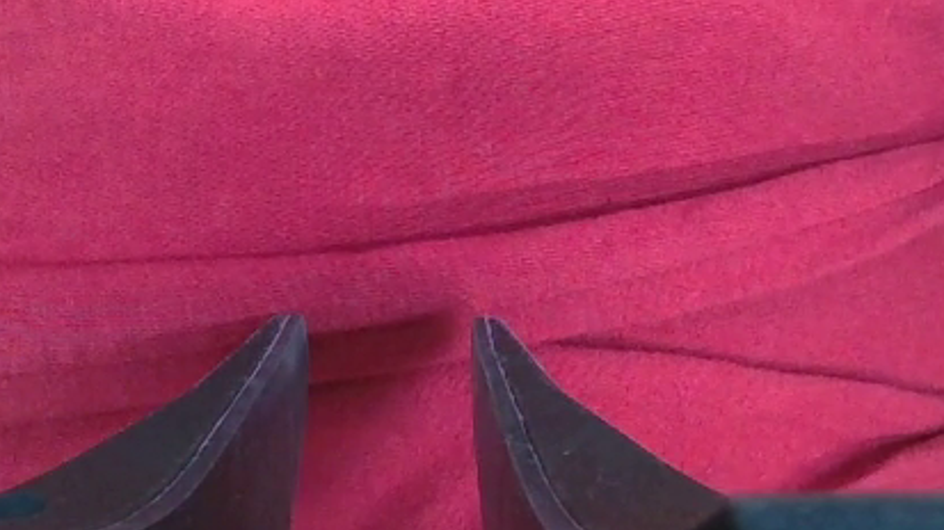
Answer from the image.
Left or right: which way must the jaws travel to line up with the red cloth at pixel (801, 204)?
Right.
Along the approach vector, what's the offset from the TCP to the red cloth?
Approx. 0.041 m.
